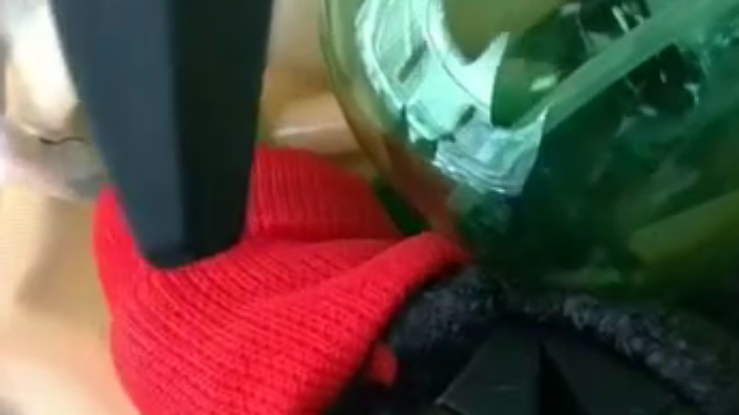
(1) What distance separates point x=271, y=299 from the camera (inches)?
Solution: 4.1 inches
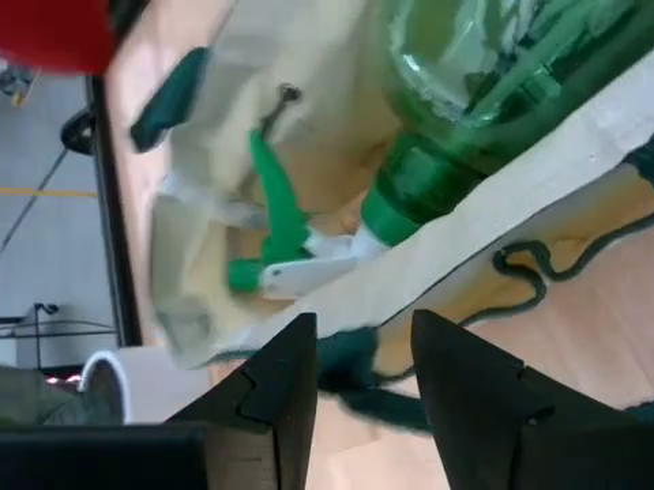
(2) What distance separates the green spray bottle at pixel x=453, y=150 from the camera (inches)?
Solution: 5.7 inches
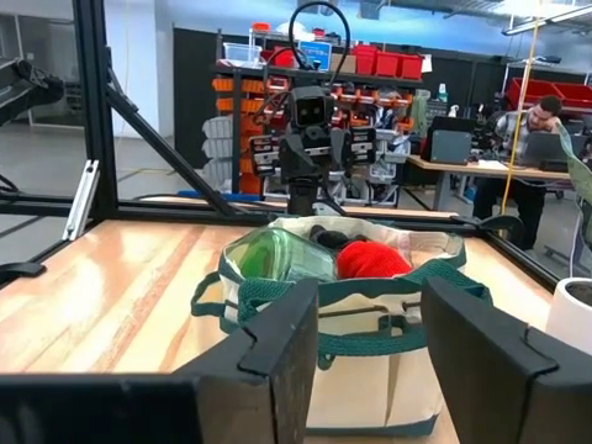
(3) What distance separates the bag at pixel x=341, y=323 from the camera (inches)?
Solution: 10.0 inches
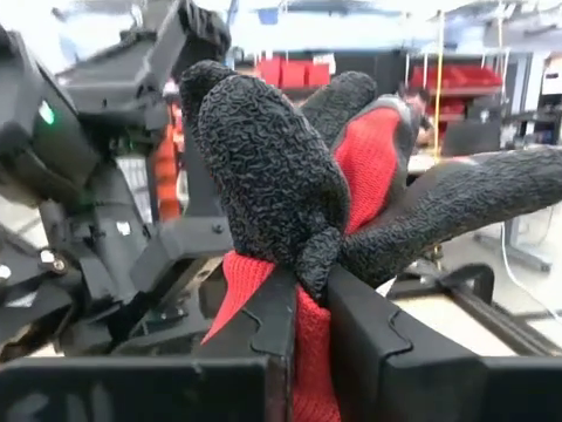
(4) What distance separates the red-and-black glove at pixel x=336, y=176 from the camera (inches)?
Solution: 3.9 inches
